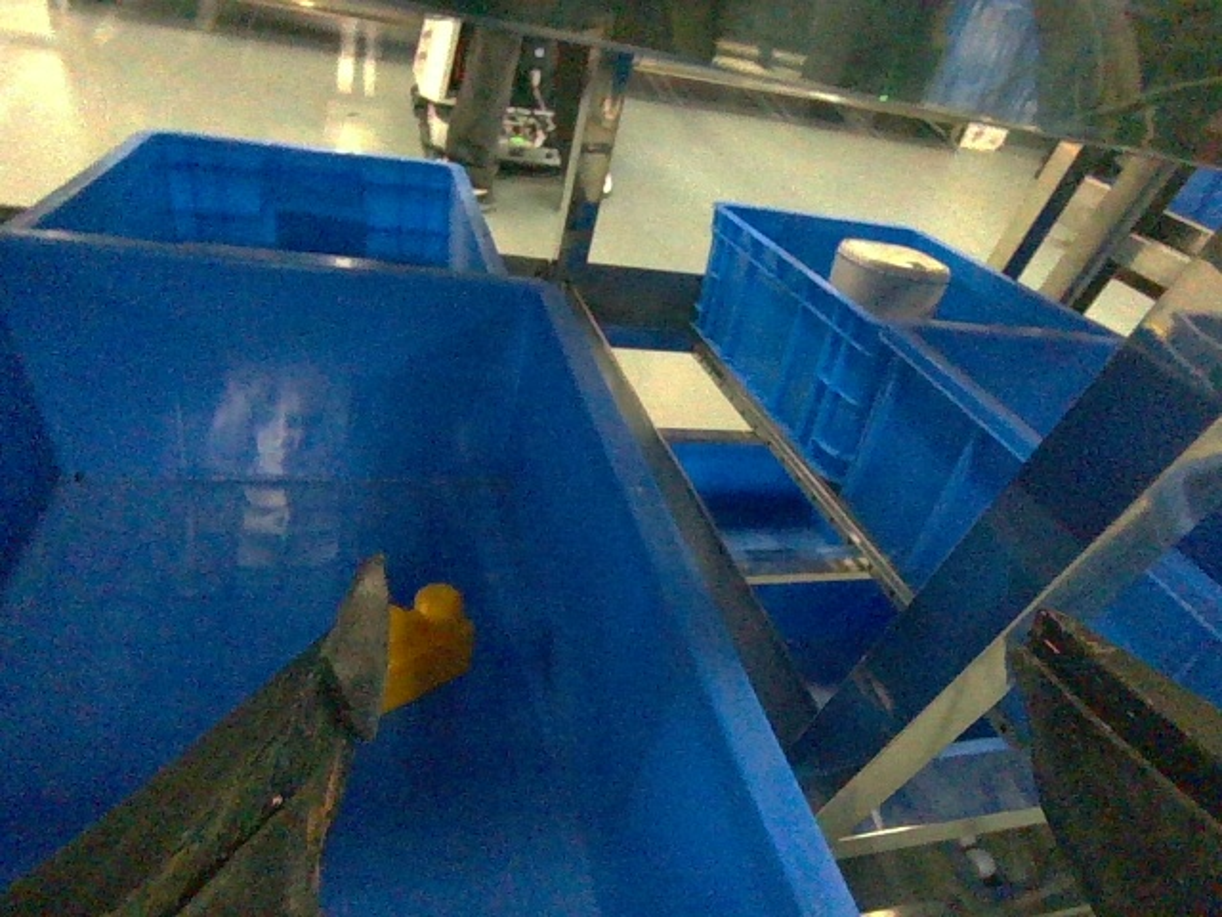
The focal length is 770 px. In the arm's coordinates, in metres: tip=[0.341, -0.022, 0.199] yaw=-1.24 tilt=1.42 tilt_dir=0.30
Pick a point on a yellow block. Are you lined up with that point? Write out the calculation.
Yellow block: at (424, 644)
Spot straight below the gripper: below the picture
Error right in the picture ≈ -0.070 m
Error up in the picture ≈ 0.204 m
Picture right, in the arm's axes = (cos(yaw), sin(yaw)) = (cos(-1.24), sin(-1.24)) = (0.325, -0.946)
Picture up, in the arm's axes = (-sin(yaw), cos(yaw)) = (0.946, 0.325)
Move = error right × picture right + error up × picture up = -0.070 × (0.325, -0.946) + 0.204 × (0.946, 0.325) = (0.170, 0.133) m
Goal = tip + move = (0.341, -0.022) + (0.170, 0.133) = (0.511, 0.111) m
Distance to move = √(0.170² + 0.133²) = 0.216 m
Lined up (within 0.02 m)? 0.216 ≥ 0.02, so no
